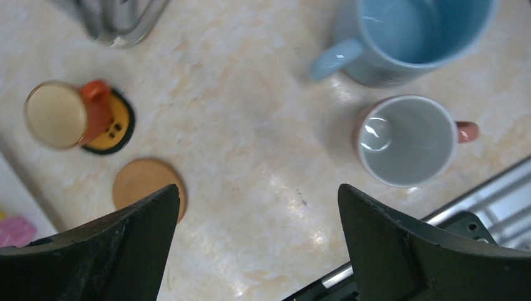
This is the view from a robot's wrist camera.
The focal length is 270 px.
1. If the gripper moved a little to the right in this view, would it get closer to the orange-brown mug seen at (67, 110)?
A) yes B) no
B
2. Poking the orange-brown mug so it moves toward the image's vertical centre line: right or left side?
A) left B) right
A
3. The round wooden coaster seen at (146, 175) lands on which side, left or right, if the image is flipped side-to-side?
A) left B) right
B
